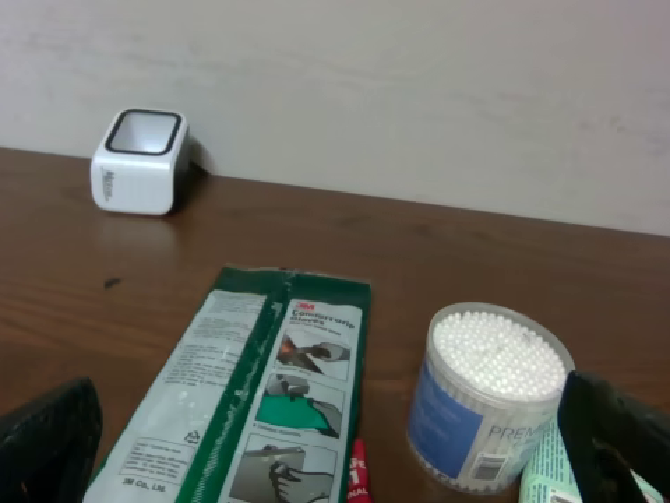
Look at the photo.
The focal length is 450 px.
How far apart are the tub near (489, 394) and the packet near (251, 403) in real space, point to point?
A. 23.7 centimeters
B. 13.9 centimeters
B.

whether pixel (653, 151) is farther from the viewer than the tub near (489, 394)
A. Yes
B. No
A.

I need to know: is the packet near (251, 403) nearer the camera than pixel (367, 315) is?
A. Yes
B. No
A.

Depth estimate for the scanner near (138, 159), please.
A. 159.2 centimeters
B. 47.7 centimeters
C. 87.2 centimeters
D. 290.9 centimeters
B.

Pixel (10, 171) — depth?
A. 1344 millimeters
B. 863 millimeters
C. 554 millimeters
C.

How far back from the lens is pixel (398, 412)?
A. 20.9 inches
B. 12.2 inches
B.

